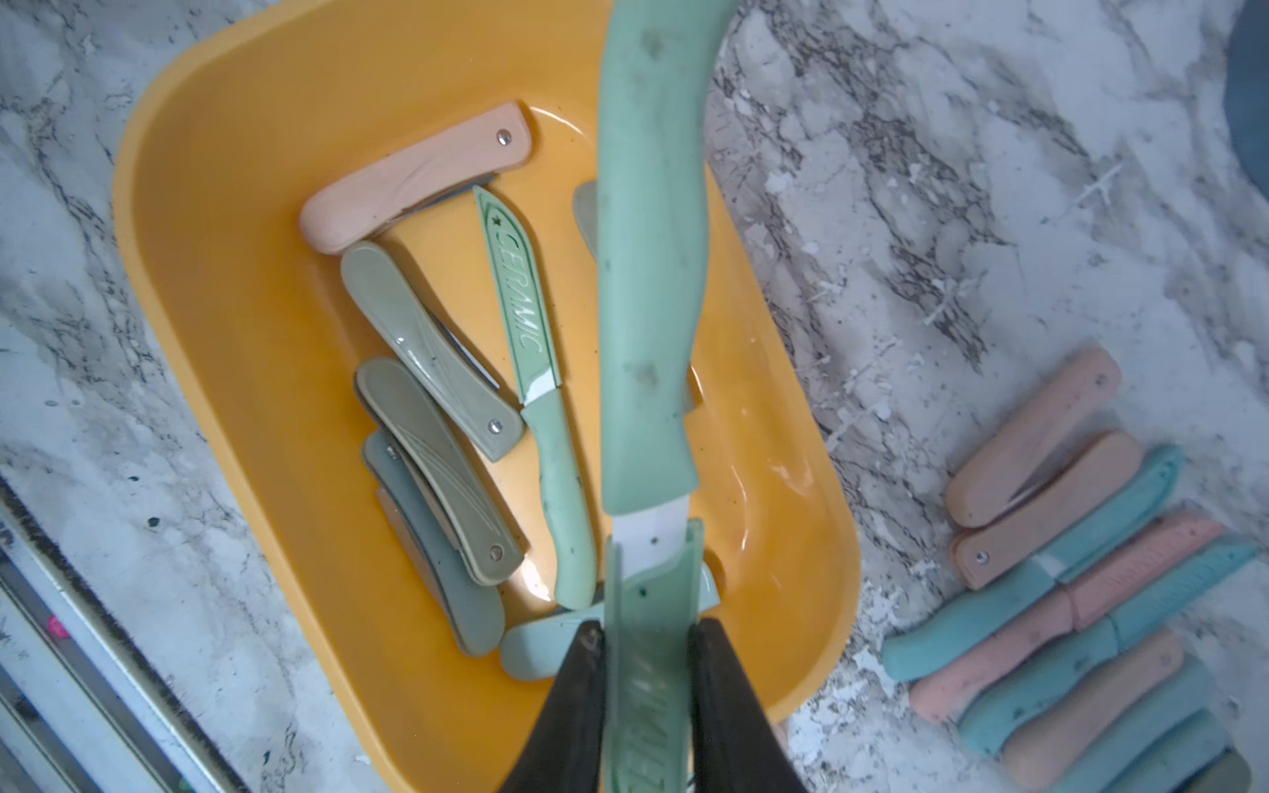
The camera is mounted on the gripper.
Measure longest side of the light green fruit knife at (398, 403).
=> Approx. 0.098 m.
